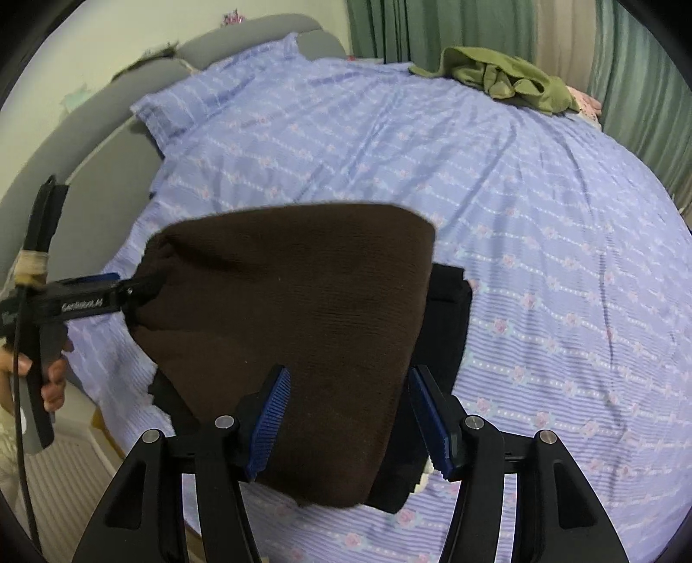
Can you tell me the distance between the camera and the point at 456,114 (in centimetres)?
59.2

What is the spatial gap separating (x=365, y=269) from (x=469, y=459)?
0.13 metres

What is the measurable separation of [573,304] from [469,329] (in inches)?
7.32

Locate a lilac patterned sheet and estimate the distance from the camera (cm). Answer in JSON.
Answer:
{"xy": [539, 260], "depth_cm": 33.4}

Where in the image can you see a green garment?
(505, 78)

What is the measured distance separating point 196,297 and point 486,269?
354 mm

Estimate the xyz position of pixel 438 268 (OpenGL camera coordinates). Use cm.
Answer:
(8.5, 2.8, -24.6)

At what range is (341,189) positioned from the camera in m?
0.44

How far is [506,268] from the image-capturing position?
1.102ft

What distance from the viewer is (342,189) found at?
442mm

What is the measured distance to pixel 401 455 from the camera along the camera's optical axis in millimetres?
176

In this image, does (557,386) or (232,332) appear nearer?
(232,332)

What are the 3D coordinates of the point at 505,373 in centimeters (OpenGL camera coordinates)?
(19.2, -9.2, -27.8)

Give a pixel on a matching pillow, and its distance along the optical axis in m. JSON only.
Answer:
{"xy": [207, 100], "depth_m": 0.514}

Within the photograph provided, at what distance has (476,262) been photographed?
34.9cm

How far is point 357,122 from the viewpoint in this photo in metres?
0.54

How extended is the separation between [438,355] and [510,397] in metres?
0.15

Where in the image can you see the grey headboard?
(87,143)

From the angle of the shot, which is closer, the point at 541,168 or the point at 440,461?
the point at 440,461

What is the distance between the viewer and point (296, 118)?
0.48 m

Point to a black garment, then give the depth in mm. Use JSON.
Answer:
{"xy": [449, 320], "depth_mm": 229}
